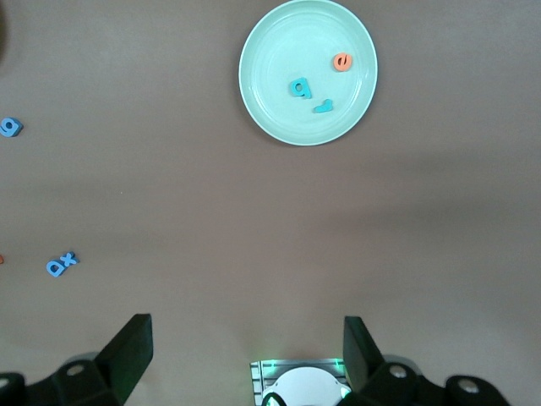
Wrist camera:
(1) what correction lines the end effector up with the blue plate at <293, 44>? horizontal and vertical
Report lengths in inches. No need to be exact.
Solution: Go 2 inches to the right and 10 inches up.
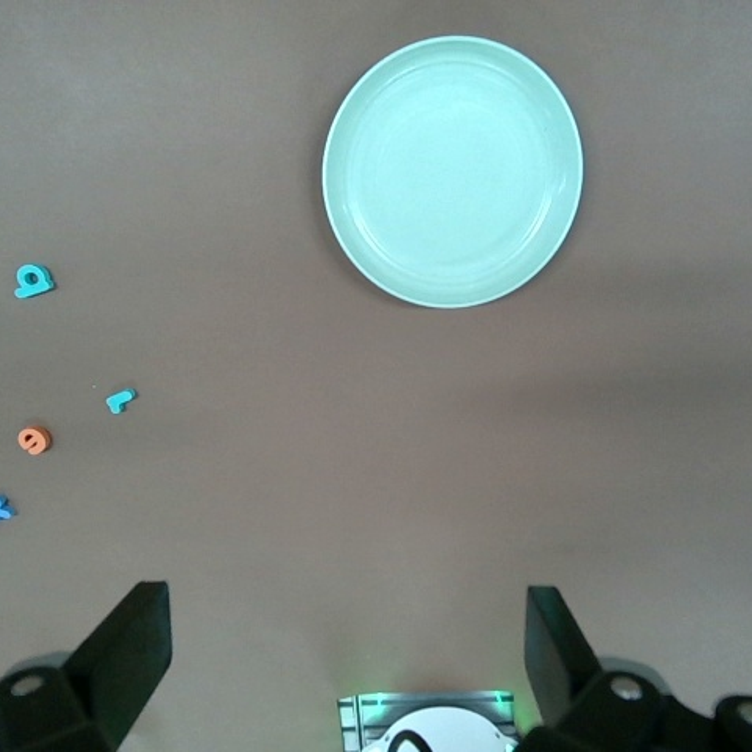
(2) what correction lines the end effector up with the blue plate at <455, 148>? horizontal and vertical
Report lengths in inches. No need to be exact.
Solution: Go 2 inches to the right and 8 inches up.
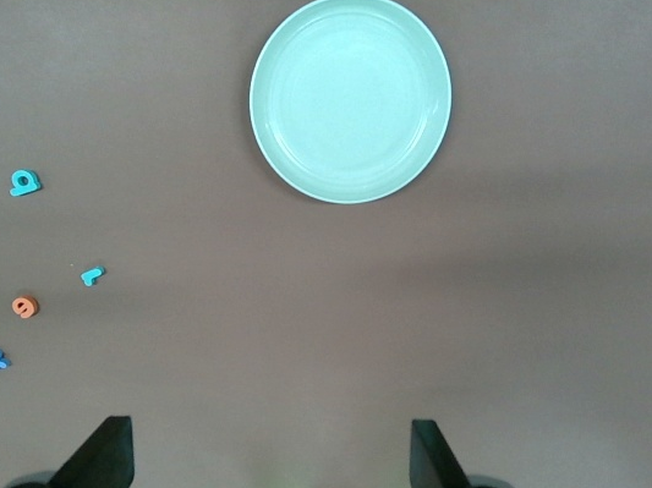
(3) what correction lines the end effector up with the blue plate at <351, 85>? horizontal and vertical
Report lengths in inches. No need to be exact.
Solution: Go 2 inches to the right and 8 inches up.
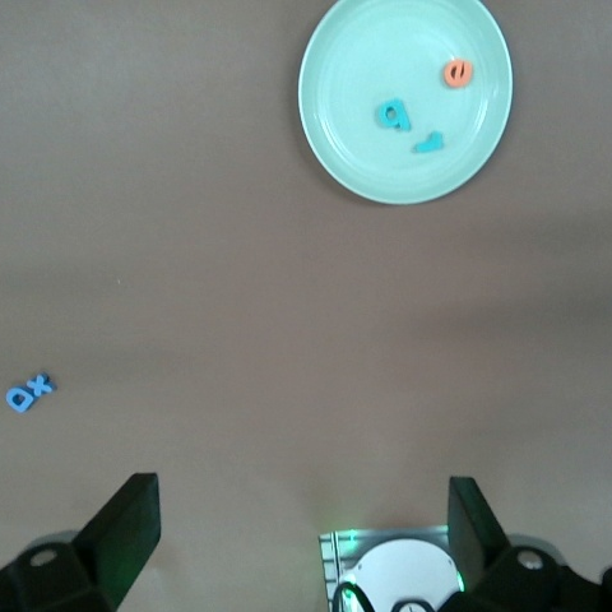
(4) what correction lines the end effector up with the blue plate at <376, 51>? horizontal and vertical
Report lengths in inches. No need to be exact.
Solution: Go 2 inches to the right and 10 inches up.
